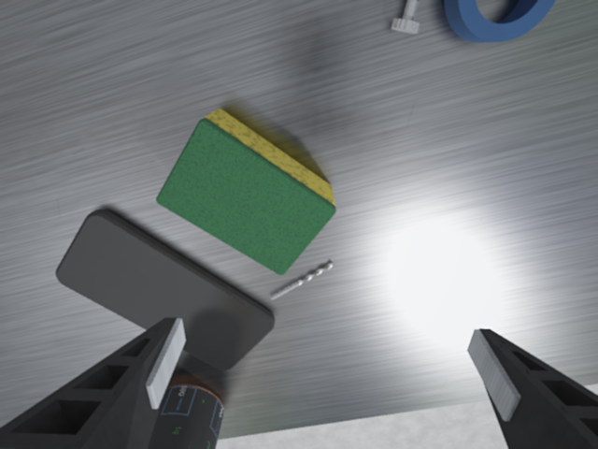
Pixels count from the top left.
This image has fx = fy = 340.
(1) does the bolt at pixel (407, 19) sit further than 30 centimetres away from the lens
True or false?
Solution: false
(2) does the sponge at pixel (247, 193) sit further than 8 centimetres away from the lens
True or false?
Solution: true
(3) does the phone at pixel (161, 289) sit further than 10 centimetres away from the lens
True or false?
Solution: true
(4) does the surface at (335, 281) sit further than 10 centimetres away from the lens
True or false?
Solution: true
